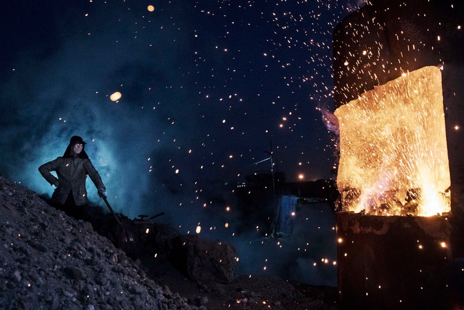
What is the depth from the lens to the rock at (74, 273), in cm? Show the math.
Edge pixels: (64, 272), (82, 272)
Real size across the line of sight ≈ 16.3 cm
Apparent size = 82 - 64 = 18 px
Focal length ≈ 330 px
Depth = focal length × real size / apparent size = 330 × 16.3 / 18 = 298.8 cm
